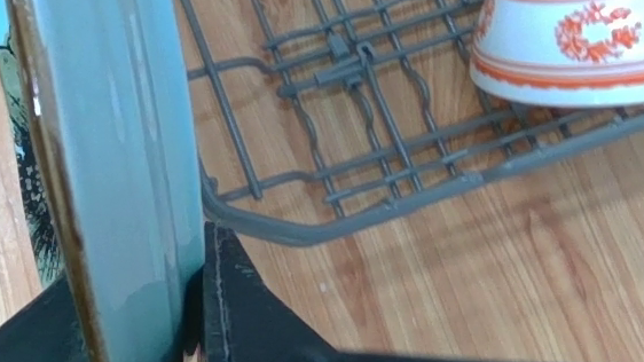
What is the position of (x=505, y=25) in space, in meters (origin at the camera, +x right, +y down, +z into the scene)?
(0.070, -0.061, 0.312)

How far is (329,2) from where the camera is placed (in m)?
0.385

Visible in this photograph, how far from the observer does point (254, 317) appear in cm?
9.5

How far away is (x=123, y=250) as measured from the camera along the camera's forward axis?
0.085 meters

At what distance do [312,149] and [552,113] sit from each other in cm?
11.8

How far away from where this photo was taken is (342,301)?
0.361 metres

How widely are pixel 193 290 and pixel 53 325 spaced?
0.086ft

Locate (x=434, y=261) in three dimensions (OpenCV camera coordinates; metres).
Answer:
(0.051, 0.038, 0.372)

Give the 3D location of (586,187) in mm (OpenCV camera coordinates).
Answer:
(122, 3, 389)

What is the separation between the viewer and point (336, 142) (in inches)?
14.71

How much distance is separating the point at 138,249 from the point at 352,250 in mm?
281

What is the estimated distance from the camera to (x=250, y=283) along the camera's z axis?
0.109 m

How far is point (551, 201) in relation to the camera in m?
0.385

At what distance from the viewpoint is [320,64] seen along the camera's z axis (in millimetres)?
379

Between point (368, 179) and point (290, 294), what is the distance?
2.67 inches

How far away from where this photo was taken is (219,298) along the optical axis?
10.1cm

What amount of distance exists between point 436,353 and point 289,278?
7.5 cm

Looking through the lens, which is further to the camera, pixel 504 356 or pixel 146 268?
pixel 504 356

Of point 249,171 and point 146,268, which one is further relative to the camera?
point 249,171

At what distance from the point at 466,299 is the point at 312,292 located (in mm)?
72
